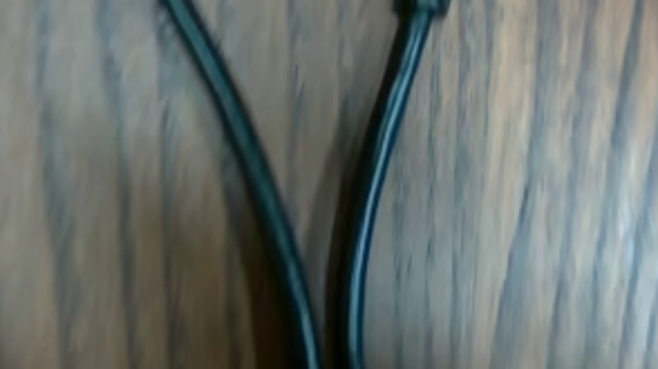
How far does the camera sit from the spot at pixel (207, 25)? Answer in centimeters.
Roughly 11.0cm.
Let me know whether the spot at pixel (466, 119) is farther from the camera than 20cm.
no
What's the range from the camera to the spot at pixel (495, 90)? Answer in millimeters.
About 115mm.
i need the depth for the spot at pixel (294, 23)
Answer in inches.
Somewhere near 4.4in.
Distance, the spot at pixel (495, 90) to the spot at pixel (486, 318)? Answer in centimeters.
Around 3.6cm, point to point.
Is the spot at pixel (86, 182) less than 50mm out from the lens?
no
